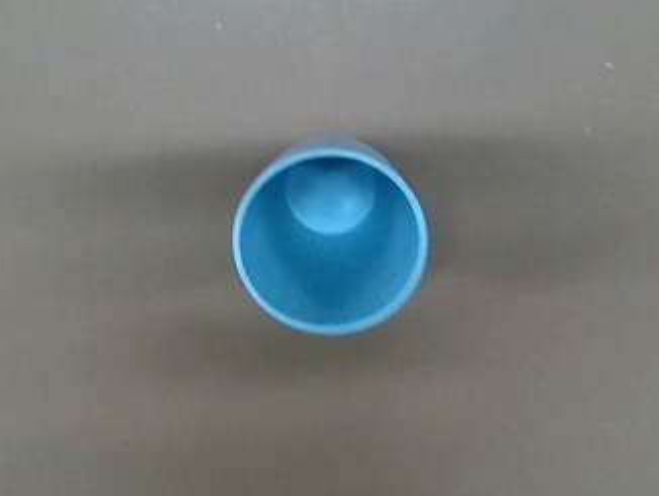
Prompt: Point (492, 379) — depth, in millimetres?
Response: 451 millimetres

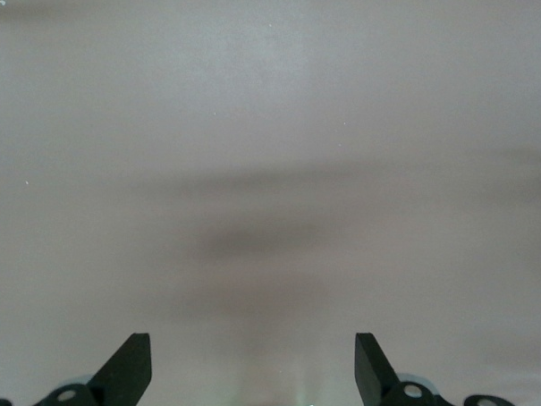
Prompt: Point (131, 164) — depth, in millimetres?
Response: 534 millimetres

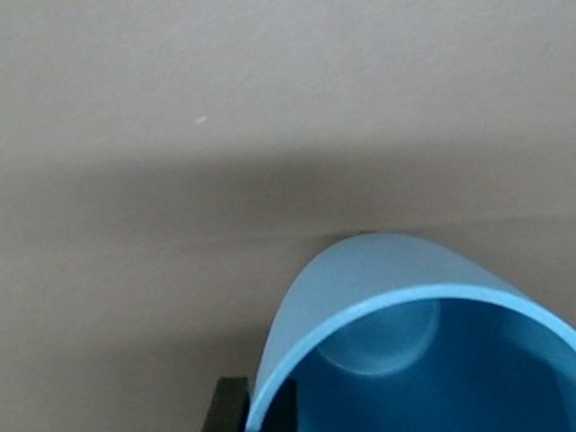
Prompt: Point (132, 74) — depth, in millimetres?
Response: 220 millimetres

